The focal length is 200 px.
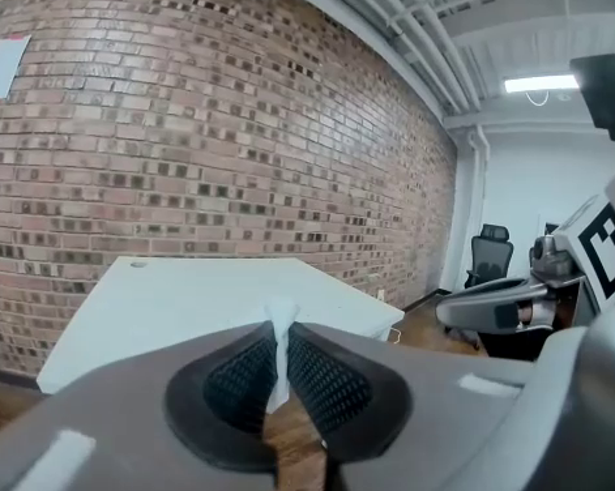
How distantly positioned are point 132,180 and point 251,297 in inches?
23.90

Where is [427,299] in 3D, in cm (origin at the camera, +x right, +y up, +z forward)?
(175.7, -80.6, 269.6)

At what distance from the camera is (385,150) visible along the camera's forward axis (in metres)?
1.372

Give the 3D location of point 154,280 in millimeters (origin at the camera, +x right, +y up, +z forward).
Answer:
(-437, -112, 468)

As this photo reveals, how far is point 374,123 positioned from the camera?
1.239 meters

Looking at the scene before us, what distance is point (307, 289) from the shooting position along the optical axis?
64.9cm

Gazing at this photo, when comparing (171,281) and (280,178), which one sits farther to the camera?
(280,178)

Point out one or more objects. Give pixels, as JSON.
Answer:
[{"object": "tissue", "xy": [281, 351]}]

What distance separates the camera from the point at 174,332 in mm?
306

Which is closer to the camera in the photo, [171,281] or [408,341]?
[171,281]

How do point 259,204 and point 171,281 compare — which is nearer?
point 171,281

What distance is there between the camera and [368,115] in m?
1.190

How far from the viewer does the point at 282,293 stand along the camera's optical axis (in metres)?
0.584

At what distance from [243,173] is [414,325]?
2204 mm

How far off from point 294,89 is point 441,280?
3339 millimetres

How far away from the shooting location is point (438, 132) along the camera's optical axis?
2.016 metres

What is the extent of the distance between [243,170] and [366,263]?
3.603 ft

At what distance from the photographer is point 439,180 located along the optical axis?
7.171 ft
